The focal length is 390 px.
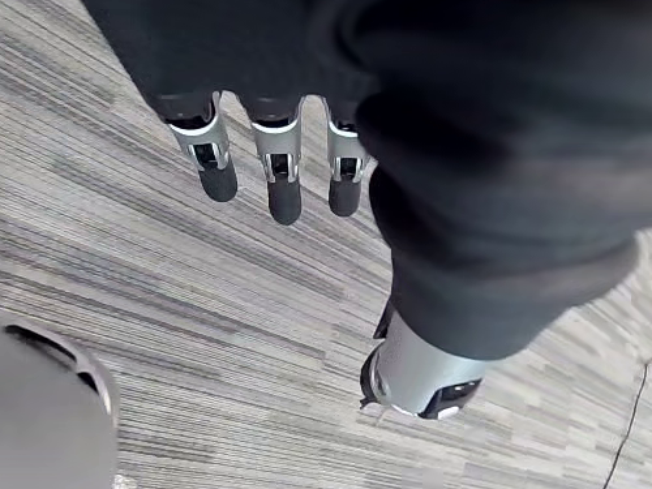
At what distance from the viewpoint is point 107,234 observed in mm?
479

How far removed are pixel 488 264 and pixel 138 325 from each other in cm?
49.4

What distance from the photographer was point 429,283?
9.2 centimetres

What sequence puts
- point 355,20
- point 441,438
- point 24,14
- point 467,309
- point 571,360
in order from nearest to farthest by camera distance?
point 355,20
point 467,309
point 24,14
point 441,438
point 571,360

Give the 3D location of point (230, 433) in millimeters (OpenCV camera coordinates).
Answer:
(-134, 266, 538)

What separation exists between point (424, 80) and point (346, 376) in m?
0.643

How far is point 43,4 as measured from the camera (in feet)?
1.538

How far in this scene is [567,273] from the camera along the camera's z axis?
80 mm

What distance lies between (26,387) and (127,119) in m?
0.478

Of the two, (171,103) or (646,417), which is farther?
(646,417)

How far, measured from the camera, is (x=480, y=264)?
0.083m

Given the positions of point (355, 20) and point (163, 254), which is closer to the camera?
point (355, 20)

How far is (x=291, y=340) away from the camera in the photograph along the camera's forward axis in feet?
1.986

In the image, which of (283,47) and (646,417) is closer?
(283,47)

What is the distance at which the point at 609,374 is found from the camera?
1236 millimetres

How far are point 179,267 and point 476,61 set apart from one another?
51.3cm

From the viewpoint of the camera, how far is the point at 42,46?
464mm

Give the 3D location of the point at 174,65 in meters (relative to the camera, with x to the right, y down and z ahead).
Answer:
(-0.029, -0.034, 0.077)

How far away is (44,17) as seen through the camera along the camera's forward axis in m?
0.468

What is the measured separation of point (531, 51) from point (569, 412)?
51.75 inches

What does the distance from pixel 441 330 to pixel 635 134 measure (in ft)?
0.199

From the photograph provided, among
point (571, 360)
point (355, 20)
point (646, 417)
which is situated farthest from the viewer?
point (646, 417)

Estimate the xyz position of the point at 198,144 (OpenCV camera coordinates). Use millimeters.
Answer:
(-60, -47, 191)
